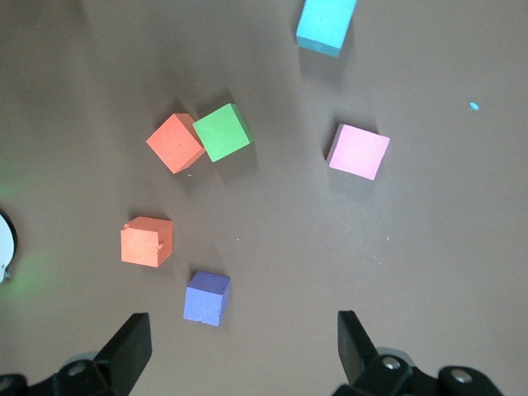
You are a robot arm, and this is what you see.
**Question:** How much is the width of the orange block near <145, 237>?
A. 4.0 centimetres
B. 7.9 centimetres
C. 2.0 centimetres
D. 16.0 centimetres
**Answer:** B. 7.9 centimetres

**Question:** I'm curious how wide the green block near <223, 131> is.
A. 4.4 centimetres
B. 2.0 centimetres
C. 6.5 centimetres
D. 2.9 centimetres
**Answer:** C. 6.5 centimetres

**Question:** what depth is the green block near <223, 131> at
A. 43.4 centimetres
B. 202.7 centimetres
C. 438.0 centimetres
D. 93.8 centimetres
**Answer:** A. 43.4 centimetres

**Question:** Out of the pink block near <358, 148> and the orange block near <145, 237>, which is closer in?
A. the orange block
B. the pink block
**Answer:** B. the pink block

